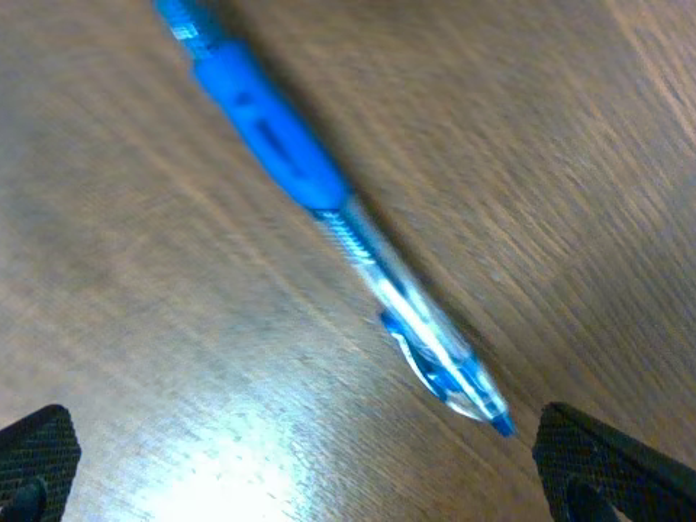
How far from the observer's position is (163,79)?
0.101m

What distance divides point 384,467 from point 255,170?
0.099 m

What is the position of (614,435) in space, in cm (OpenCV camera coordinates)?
(4.4, 2.9, 8.0)

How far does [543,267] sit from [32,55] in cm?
13.7

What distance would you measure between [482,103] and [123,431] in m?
0.128

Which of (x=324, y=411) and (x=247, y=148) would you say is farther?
(x=324, y=411)

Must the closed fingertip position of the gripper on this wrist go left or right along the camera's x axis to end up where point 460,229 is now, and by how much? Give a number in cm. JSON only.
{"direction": "right", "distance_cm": 3.8}

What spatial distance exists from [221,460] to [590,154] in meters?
0.133

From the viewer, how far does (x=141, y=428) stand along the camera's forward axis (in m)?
0.125

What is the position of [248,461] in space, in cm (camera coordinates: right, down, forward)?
(-2.9, 5.9, 13.6)

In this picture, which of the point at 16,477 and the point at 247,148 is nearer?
the point at 16,477

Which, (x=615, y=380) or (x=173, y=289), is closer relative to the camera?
(x=173, y=289)

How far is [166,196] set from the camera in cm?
10.9

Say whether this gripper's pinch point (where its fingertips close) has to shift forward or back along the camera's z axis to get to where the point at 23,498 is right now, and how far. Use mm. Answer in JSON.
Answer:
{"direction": "back", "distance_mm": 19}

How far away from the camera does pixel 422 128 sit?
0.118 m

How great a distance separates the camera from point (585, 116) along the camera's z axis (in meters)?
0.127

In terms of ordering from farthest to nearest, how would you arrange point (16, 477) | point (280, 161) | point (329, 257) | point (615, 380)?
point (615, 380) > point (329, 257) > point (280, 161) > point (16, 477)

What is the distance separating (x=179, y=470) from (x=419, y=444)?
73 mm

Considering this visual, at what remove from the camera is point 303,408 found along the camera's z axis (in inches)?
5.27

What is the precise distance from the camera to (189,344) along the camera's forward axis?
0.121 meters

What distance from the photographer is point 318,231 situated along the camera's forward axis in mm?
119

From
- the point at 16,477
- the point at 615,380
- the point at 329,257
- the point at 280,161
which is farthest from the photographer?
the point at 615,380

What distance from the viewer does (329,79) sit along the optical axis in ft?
0.358

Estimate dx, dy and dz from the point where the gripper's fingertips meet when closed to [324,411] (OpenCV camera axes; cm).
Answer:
(0.1, 0.9, 4.1)

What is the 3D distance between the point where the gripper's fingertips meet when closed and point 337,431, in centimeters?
4.7

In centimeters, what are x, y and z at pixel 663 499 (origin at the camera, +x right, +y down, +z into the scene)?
(4.3, 3.2, 6.7)

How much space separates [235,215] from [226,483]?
0.265ft
